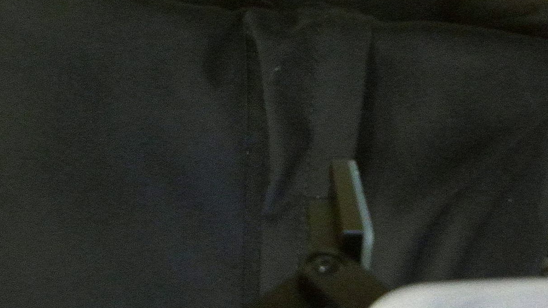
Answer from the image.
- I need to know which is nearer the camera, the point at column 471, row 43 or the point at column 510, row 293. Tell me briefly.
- Closer: the point at column 510, row 293
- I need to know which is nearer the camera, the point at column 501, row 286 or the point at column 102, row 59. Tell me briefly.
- Closer: the point at column 501, row 286
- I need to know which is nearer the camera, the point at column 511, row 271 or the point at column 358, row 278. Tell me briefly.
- Closer: the point at column 358, row 278
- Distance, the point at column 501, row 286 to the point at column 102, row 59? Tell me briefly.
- ~24.1 cm
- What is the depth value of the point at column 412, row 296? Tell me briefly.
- 7.7 cm.
